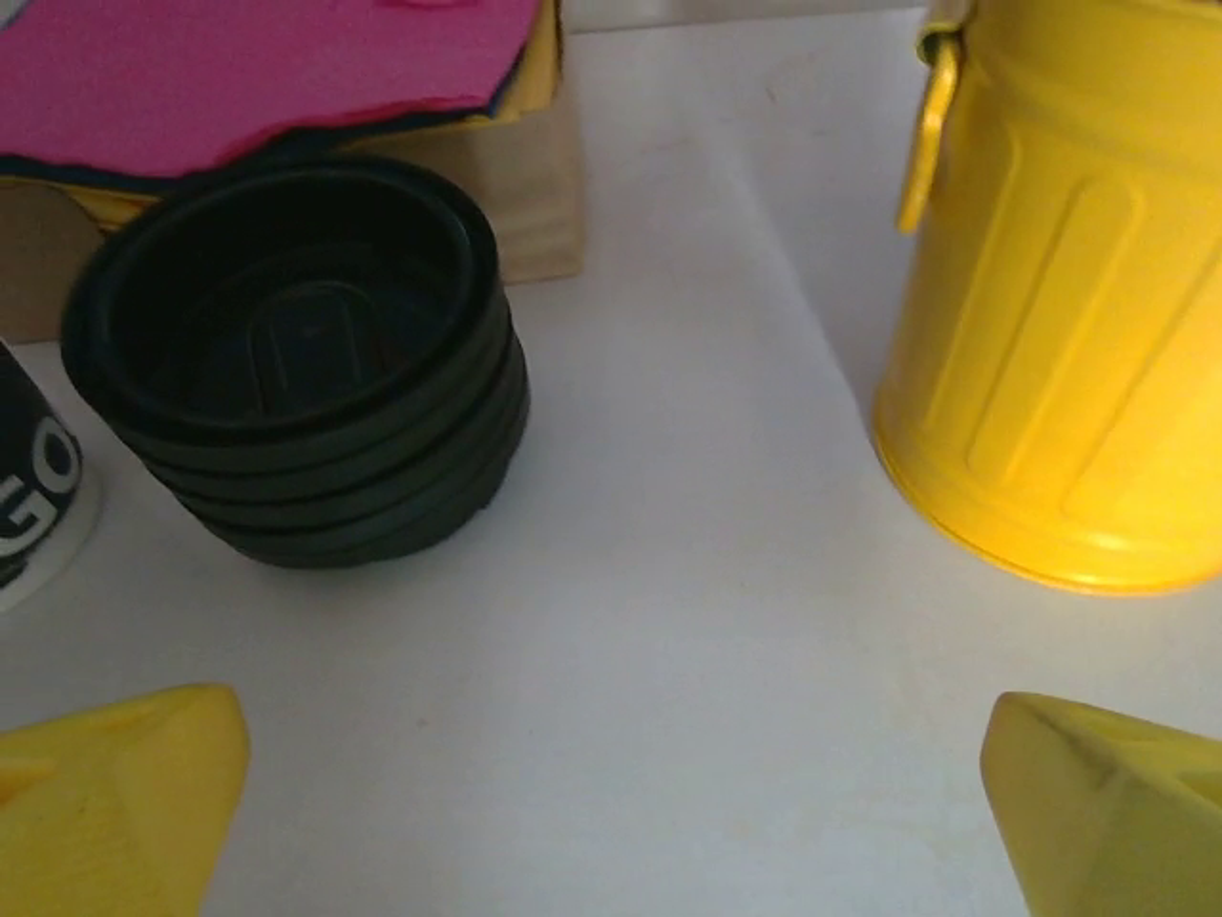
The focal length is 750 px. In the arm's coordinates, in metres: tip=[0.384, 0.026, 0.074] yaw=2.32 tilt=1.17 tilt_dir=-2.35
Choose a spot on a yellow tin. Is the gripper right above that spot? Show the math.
Yellow tin: at (1070, 325)
Where the gripper would land: (645, 846)
Gap right in the picture ≈ 0.076 m
Gap up in the picture ≈ 0.062 m
Picture right, in the arm's axes = (cos(yaw), sin(yaw)) = (cos(2.32), sin(2.32)) = (-0.681, 0.732)
Picture up, in the arm's axes = (-sin(yaw), cos(yaw)) = (-0.732, -0.681)
Move = gap right · picture right + gap up · picture up = 0.076 · (-0.681, 0.732) + 0.062 · (-0.732, -0.681) = (-0.097, 0.013) m
New position = tip + move = (0.384, 0.026) + (-0.097, 0.013) = (0.287, 0.039) m
Distance to move = √((-0.097)² + 0.013²) = 0.098 m
Lined up (within 0.02 m)? 0.098 ≥ 0.02, so no
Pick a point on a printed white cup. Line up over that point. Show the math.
Printed white cup: at (29, 507)
Where the gripper would land: (645, 846)
Gap right in the picture ≈ -0.149 m
Gap up in the picture ≈ 0.073 m
Picture right, in the arm's axes = (cos(yaw), sin(yaw)) = (cos(2.32), sin(2.32)) = (-0.681, 0.732)
Picture up, in the arm's axes = (-sin(yaw), cos(yaw)) = (-0.732, -0.681)
Move = gap right · picture right + gap up · picture up = -0.149 · (-0.681, 0.732) + 0.073 · (-0.732, -0.681) = (0.048, -0.159) m
New position = tip + move = (0.384, 0.026) + (0.048, -0.159) = (0.432, -0.133) m
Distance to move = √(0.048² + (-0.159)²) = 0.166 m
Lined up before the move (within 0.02 m)? 0.166 ≥ 0.02, so no
